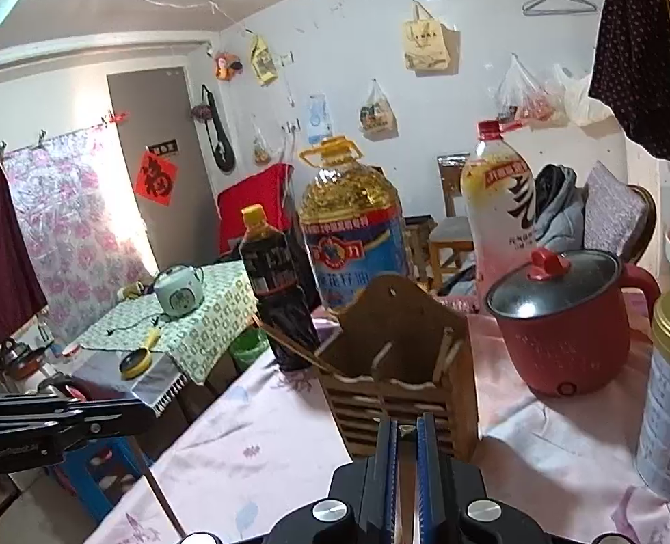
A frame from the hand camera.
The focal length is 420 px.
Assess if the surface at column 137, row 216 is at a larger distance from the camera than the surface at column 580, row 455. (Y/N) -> Y
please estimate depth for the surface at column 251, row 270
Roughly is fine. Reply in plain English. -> I'd estimate 64 centimeters.
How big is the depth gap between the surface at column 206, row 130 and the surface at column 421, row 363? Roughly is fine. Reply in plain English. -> It's 279 centimeters deeper.
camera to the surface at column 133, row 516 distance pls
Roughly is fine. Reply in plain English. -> Roughly 42 centimeters from the viewpoint.
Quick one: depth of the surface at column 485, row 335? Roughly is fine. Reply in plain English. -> The camera is 58 centimeters from the surface at column 485, row 335.
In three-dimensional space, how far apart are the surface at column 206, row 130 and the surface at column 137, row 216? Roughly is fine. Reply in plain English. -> About 96 centimeters, straight-line.
